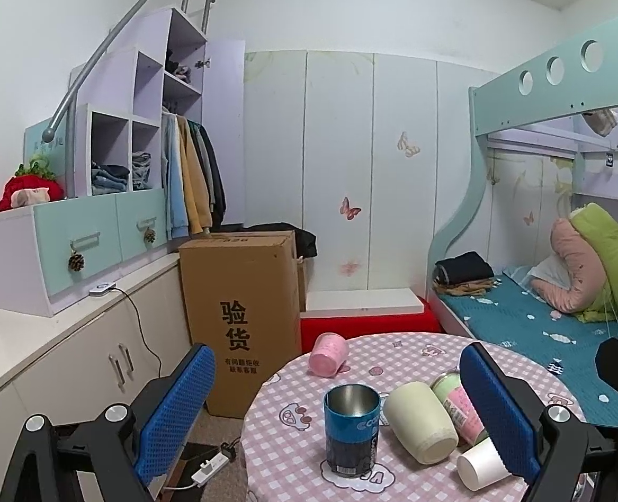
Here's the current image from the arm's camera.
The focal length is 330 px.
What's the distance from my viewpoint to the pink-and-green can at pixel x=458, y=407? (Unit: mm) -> Roughly 375 mm.
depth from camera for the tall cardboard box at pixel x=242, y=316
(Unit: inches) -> Estimated at 49.7 in.
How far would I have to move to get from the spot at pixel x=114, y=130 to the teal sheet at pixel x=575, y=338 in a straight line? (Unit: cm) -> 207.7 cm or so.
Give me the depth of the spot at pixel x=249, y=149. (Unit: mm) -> Somewhere near 1827 mm.
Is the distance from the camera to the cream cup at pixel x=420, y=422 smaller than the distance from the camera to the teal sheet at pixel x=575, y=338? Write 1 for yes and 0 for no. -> 1
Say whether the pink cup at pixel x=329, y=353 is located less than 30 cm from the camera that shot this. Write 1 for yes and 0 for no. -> 0
